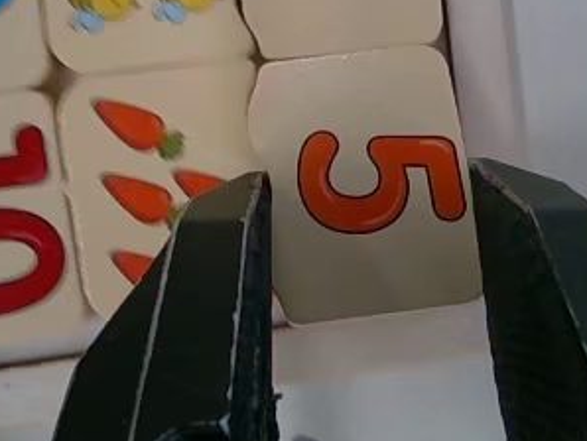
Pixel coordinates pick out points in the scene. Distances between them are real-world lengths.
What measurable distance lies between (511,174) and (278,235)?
3.3cm

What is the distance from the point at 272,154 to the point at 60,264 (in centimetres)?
3.4

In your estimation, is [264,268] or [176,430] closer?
[176,430]

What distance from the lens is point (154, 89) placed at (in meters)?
0.106

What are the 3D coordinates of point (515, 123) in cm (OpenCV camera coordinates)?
(3.3, -1.4, 11.2)

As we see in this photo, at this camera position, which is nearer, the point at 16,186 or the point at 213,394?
the point at 213,394

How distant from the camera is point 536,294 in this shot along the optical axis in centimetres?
7.6

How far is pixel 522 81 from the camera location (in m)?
0.111

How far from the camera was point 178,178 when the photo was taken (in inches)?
4.27

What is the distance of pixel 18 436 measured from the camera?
0.120 m

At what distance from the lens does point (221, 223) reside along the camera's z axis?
84mm

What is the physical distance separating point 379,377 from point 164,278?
0.177 feet

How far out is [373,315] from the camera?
11.6 centimetres

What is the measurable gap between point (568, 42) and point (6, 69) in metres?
0.080

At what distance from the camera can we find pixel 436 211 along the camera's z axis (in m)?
0.110

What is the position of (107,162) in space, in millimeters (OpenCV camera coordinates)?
(-26, -8, 108)

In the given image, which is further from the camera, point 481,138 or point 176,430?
point 481,138

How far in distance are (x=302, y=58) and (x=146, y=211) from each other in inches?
1.21

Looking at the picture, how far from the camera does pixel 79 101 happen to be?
0.106 m

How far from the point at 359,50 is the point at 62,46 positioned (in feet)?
0.135

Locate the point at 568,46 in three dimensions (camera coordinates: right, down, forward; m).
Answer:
(0.040, -0.026, 0.111)
